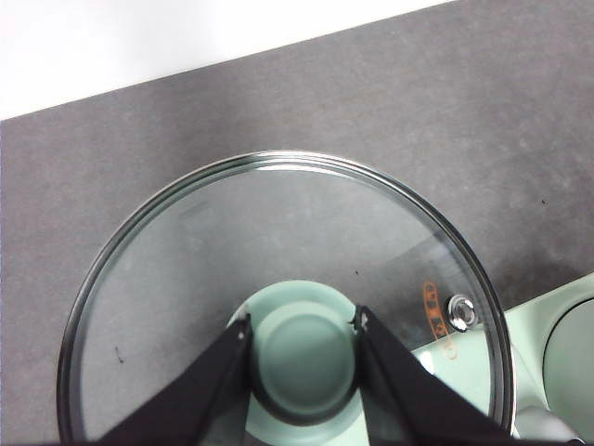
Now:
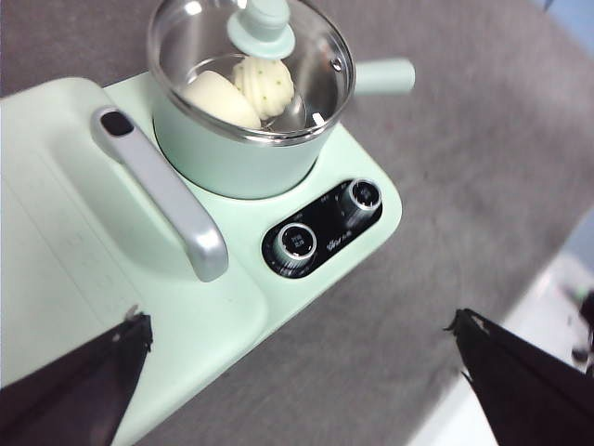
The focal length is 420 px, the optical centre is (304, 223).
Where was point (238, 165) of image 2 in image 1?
out of view
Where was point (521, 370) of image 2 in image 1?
on the gripper
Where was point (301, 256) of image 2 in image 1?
out of view
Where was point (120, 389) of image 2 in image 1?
on the gripper
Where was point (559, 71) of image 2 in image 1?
out of view
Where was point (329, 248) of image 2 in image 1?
out of view
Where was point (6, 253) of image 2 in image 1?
out of view
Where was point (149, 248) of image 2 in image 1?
out of view
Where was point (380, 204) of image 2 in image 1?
out of view
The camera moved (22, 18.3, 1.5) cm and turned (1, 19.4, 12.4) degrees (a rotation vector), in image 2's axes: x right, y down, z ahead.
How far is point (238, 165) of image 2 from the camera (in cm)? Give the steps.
Match in image 1: out of view, so can't triangulate
Depth by eye ~ 31.9 cm
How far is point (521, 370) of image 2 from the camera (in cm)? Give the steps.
Match in image 1: it moves with the camera, so can't triangulate
Depth by eye ~ 8.9 cm
